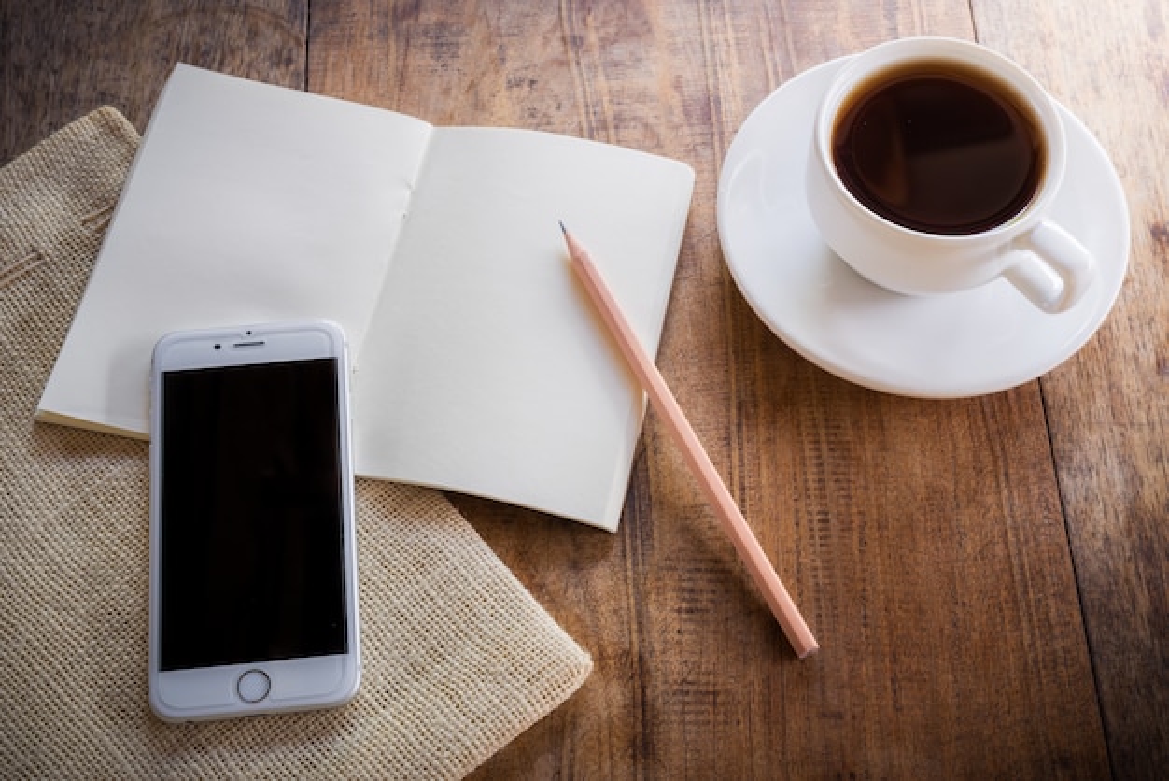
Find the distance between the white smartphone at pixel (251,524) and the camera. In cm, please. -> 58.7 cm
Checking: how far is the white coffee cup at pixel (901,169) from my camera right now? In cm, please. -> 58.1 cm
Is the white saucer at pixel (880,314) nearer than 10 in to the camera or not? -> No
